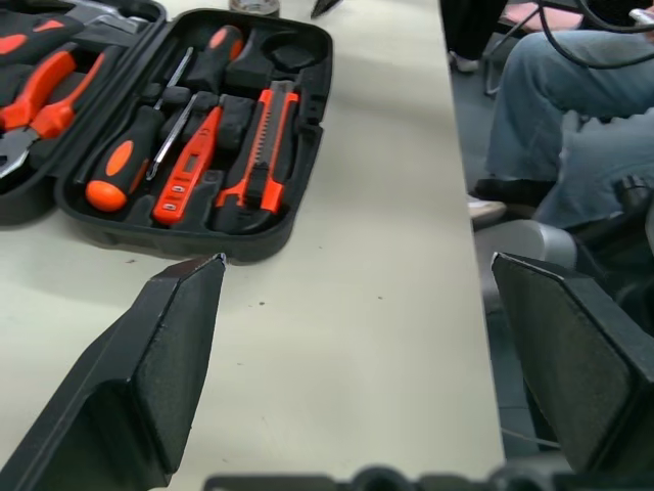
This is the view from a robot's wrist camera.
what is distance between the spot at pixel 502,112 and the slim all-orange screwdriver near 190,169
Reply in plain English.
Answer: Best guess: 101.1 cm.
Which object has the greater depth, the slim all-orange screwdriver near 190,169 or the spot at pixel 83,42? Reply in plain English.
Answer: The spot at pixel 83,42 is further away.
Can you tell how far the spot at pixel 151,170 is from the camera? Reply in plain English.
Answer: Approximately 25.0 cm.
